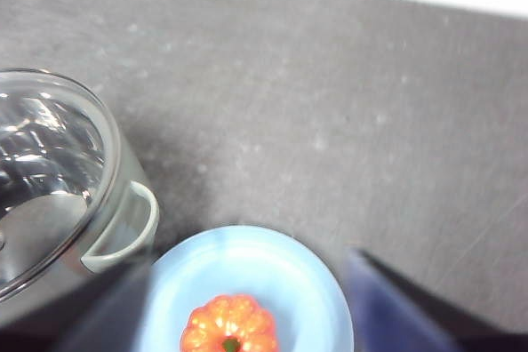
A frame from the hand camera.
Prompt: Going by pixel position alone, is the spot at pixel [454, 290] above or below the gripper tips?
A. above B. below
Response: B

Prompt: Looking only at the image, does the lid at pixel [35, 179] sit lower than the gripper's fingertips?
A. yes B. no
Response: B

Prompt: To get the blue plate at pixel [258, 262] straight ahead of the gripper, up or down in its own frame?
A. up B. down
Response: B

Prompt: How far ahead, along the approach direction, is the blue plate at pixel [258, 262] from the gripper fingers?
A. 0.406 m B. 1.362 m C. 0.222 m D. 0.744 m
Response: C

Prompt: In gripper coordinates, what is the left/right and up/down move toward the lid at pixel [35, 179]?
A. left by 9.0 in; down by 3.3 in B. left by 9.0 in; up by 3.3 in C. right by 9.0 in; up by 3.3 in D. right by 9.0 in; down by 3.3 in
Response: A

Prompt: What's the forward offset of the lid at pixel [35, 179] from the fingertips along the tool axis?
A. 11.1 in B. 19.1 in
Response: A

